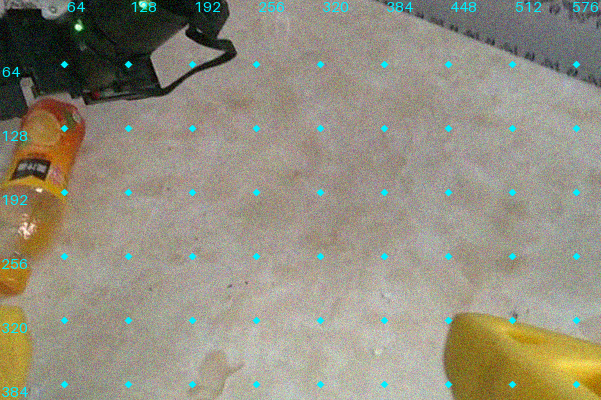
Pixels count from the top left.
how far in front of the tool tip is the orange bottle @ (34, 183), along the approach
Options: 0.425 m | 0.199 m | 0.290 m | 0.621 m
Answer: 0.290 m
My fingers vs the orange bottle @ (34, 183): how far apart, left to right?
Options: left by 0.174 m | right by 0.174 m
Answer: left by 0.174 m
